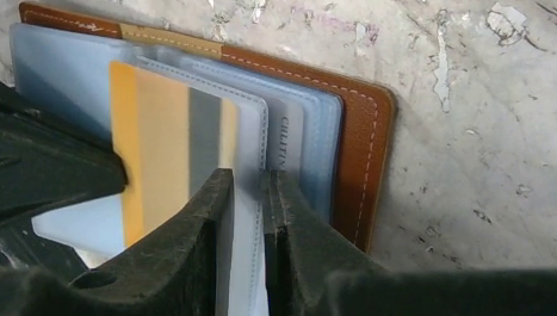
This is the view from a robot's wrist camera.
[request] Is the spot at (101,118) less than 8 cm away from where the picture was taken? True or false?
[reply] false
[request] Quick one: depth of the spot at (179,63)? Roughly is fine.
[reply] 16 cm
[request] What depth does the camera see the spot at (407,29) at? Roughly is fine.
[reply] 12 cm
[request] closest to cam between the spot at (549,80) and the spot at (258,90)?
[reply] the spot at (549,80)
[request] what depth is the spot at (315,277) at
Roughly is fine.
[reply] 8 cm
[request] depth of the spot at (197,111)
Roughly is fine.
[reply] 16 cm
